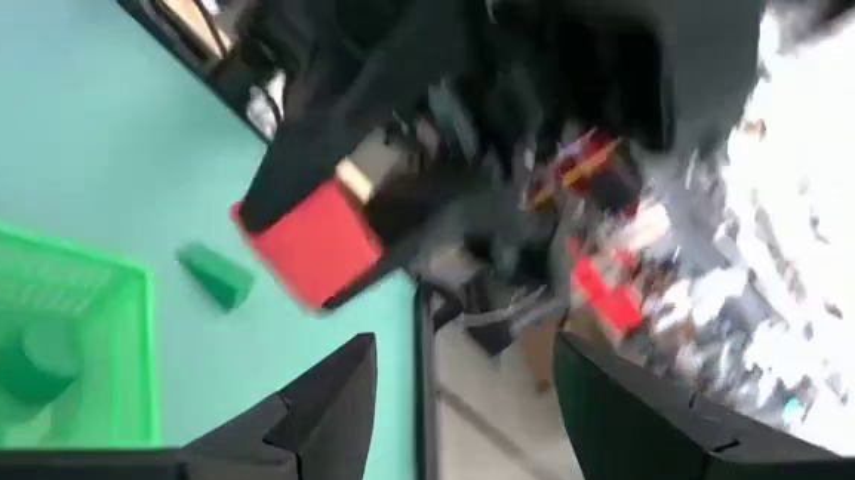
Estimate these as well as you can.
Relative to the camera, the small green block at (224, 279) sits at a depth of 0.37 m.
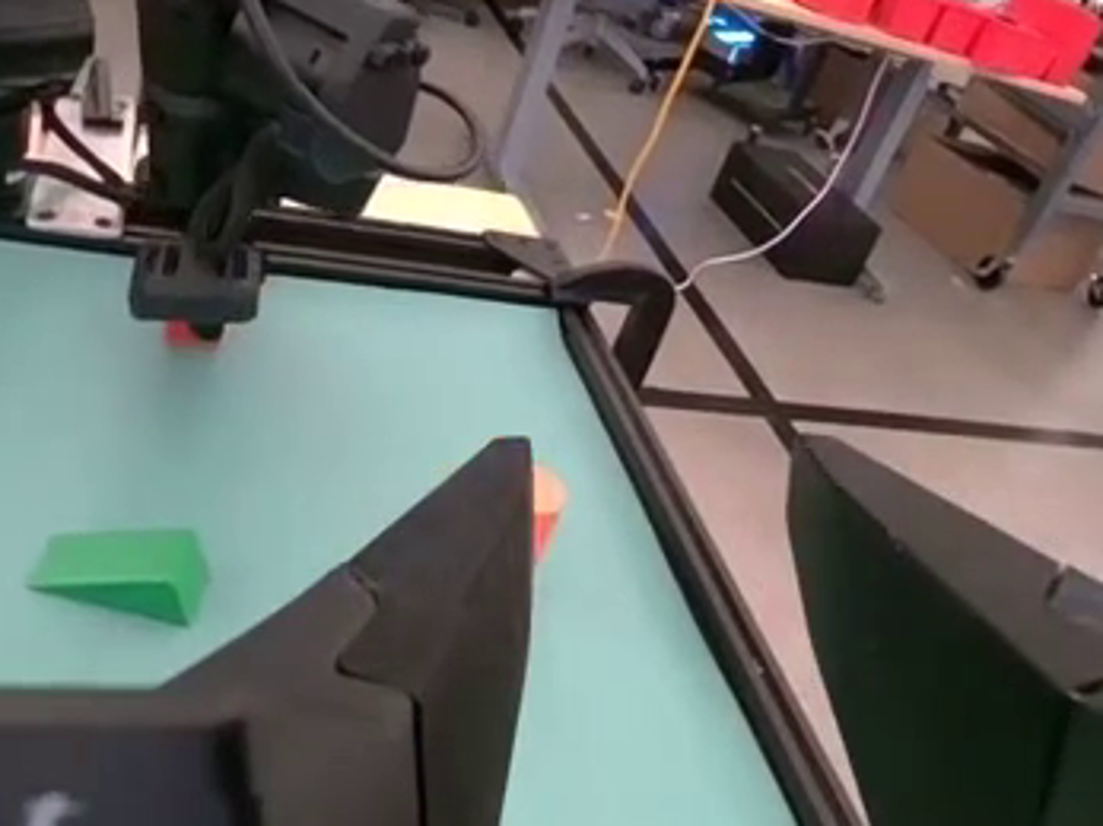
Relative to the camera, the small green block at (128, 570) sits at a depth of 0.39 m.
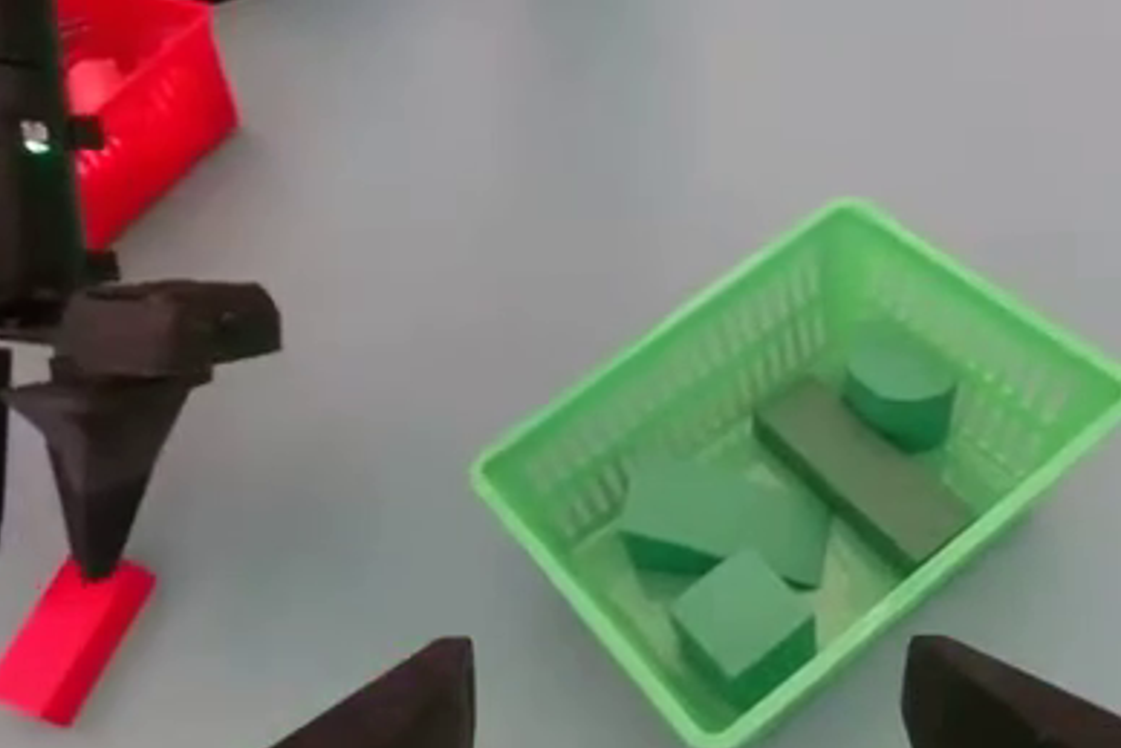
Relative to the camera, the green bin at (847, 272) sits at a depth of 0.30 m.
